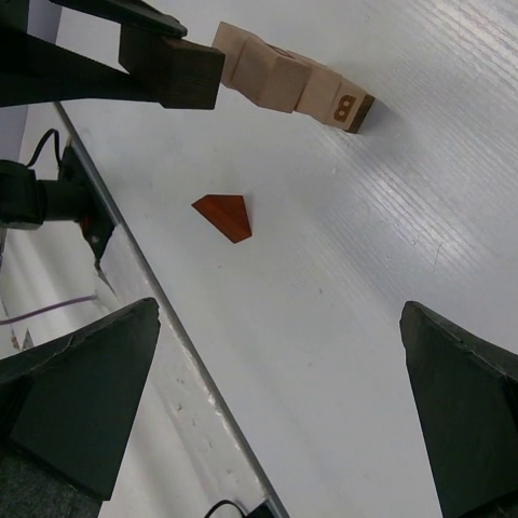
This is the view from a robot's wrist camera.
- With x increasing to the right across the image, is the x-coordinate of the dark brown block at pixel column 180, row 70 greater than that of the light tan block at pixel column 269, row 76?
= no
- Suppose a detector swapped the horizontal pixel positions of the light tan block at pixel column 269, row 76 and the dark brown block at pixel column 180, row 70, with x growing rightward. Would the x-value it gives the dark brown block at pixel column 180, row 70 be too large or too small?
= too large
